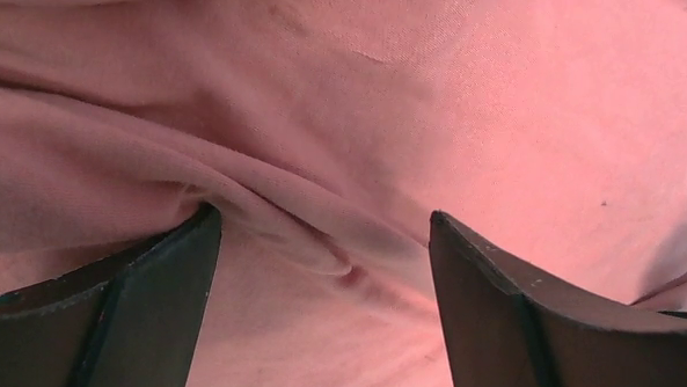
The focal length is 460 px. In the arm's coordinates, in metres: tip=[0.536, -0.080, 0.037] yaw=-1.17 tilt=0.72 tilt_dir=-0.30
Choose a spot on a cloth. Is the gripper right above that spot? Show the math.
Cloth: at (333, 63)
Spot straight below the gripper: (317, 214)
Gap right in the picture: about 0.012 m
Gap up in the picture: about 0.048 m
Picture right, in the arm's axes = (cos(yaw), sin(yaw)) = (cos(-1.17), sin(-1.17)) = (0.390, -0.921)
Picture up, in the arm's axes = (-sin(yaw), cos(yaw)) = (0.921, 0.390)
Move = gap right * picture right + gap up * picture up = 0.012 * (0.390, -0.921) + 0.048 * (0.921, 0.390) = (0.049, 0.008) m
Goal = tip + move = (0.536, -0.080) + (0.049, 0.008) = (0.585, -0.072) m
Length of the move = sqrt(0.049^2 + 0.008^2) = 0.050 m
Lined up (within 0.02 m)? 0.050 >= 0.02, so no
